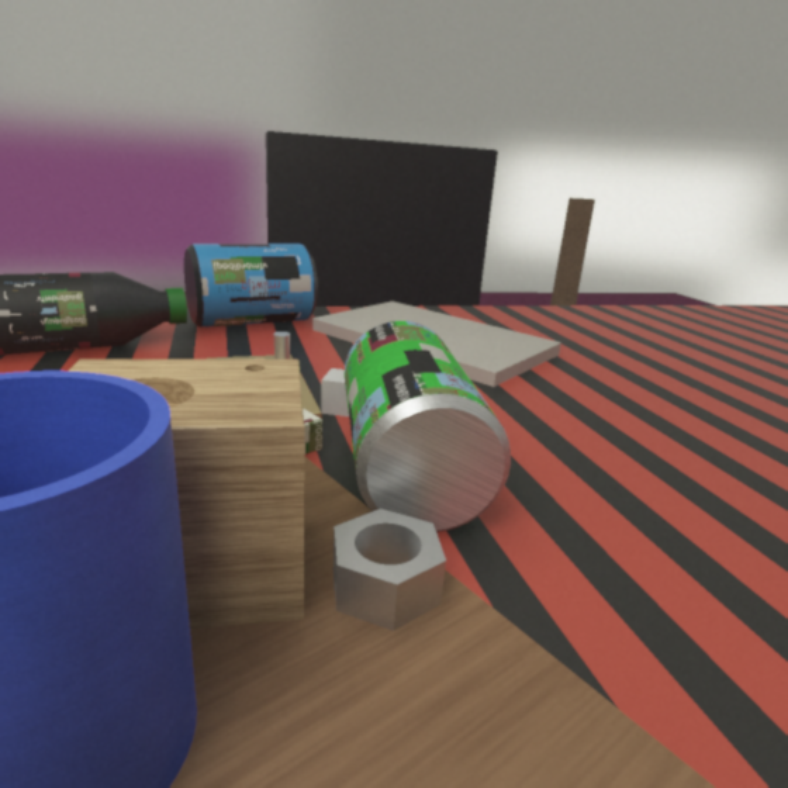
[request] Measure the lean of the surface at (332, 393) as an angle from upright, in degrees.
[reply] 0
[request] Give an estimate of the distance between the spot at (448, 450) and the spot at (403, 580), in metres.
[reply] 0.059
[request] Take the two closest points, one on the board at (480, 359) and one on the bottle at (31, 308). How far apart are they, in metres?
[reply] 0.115
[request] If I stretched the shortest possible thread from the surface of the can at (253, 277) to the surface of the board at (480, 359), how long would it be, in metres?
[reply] 0.009
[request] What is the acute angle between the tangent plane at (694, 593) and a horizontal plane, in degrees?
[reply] 0
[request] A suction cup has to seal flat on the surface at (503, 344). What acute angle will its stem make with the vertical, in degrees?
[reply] 0
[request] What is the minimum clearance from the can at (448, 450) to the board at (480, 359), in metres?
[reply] 0.084
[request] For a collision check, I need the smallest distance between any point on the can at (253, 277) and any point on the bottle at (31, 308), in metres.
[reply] 0.012
